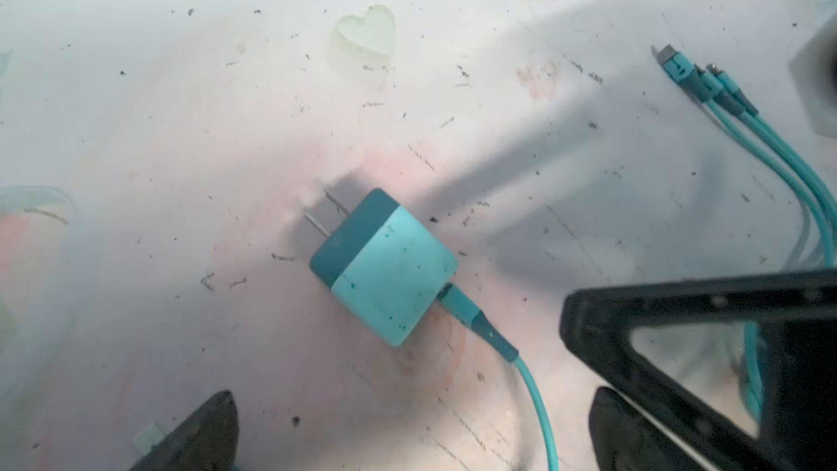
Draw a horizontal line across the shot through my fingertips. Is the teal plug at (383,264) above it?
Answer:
yes
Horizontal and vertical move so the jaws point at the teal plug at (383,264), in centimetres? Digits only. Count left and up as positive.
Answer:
(1, 0)
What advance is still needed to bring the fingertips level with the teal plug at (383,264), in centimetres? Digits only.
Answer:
5
